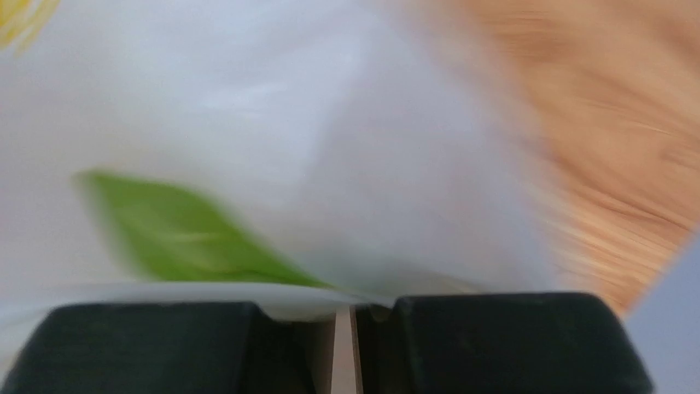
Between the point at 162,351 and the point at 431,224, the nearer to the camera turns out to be the point at 162,351.
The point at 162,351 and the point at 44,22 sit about 0.218 m from each other.
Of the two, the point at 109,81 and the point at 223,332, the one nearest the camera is the point at 223,332.
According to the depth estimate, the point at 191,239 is 0.204 m from the camera.
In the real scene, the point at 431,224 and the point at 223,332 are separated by 0.182 m, point to point.
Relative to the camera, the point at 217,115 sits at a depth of 0.201 m.
